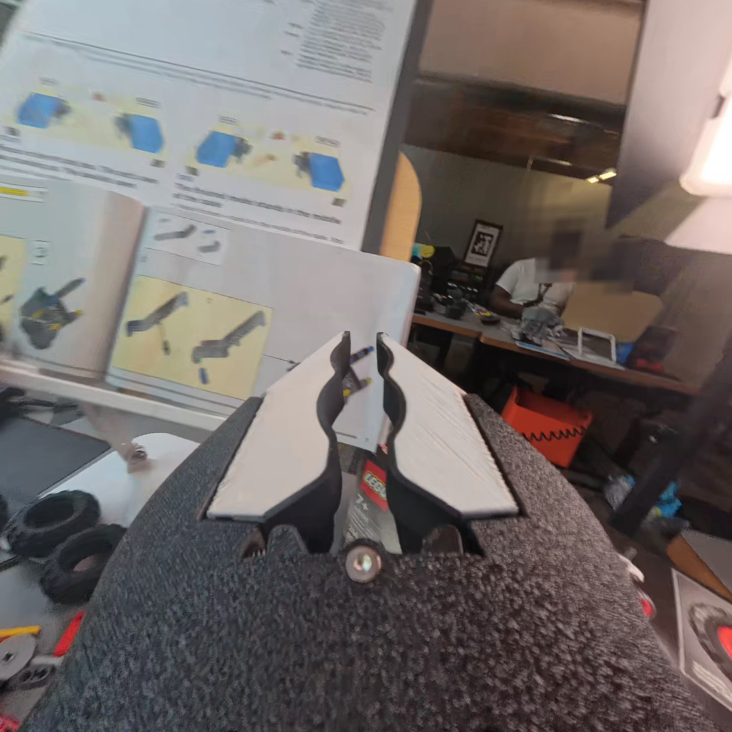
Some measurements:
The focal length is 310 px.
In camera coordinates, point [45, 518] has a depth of 10.5 inches.
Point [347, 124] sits 8.7 inches from the camera.
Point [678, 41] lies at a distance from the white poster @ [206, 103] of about 12.2 inches.
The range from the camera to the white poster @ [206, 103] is 8.7 inches.
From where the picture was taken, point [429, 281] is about 87.4 inches away.
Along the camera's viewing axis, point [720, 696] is 5.2 inches out.
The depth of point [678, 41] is 7.4 inches.
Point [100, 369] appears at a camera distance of 8.1 inches.
